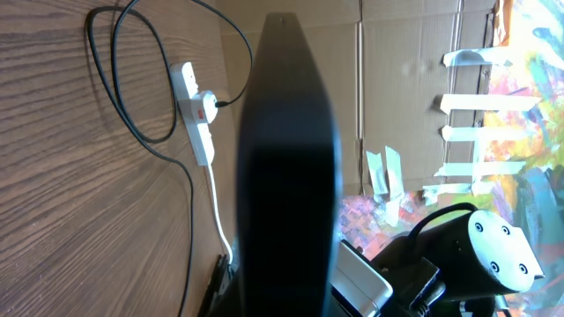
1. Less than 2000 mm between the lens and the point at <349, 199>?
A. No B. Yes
B.
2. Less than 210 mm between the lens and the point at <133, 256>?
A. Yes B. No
B.
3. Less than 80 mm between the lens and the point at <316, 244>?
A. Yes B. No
A.
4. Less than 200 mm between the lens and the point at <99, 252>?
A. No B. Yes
A.
